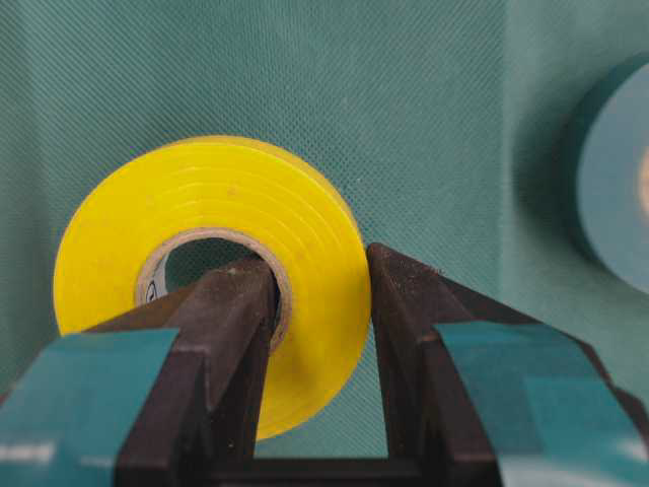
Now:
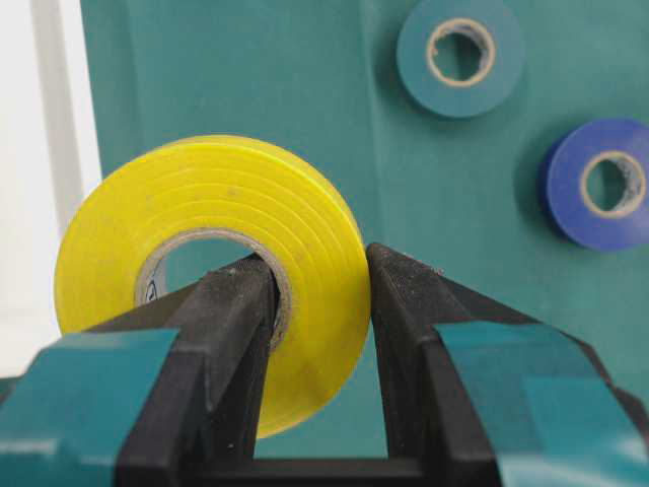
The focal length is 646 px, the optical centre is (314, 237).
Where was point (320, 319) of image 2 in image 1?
moved
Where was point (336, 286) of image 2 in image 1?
moved
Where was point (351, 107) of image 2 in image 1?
[463, 244]
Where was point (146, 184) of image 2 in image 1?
moved
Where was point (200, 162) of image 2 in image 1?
moved
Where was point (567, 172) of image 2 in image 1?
out of view
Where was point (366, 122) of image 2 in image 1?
[489, 274]
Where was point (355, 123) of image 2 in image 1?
[468, 275]
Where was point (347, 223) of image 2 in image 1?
moved
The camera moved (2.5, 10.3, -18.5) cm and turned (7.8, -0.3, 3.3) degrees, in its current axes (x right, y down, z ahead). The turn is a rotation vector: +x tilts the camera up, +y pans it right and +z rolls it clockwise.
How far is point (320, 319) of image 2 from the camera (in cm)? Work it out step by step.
Match in image 1: it moved, so can't triangulate
Depth by eye ≈ 15.2 cm
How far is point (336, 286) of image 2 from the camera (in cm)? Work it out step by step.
Match in image 1: it moved, so can't triangulate
Depth by eye ≈ 15.0 cm
